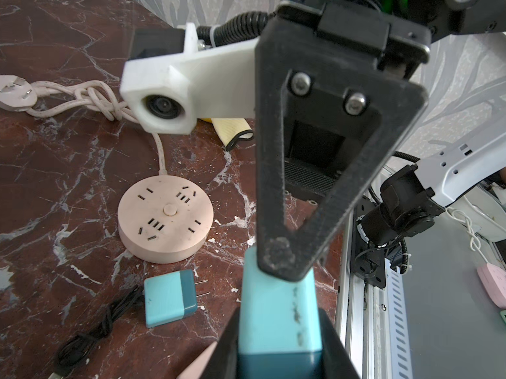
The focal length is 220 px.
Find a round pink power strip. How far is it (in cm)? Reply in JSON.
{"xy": [166, 221], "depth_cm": 25.3}
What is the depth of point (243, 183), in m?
0.379
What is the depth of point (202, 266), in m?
0.271
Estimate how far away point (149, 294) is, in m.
0.210
